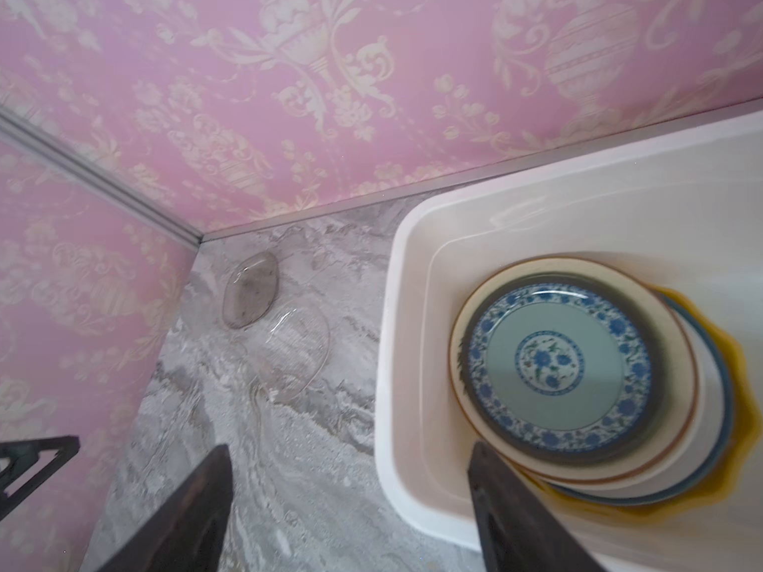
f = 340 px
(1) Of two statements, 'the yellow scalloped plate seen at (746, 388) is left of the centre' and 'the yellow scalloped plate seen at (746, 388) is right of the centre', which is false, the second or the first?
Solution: The first
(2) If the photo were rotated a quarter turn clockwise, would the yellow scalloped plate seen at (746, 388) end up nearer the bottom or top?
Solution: Bottom
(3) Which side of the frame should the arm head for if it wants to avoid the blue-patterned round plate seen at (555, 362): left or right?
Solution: Left
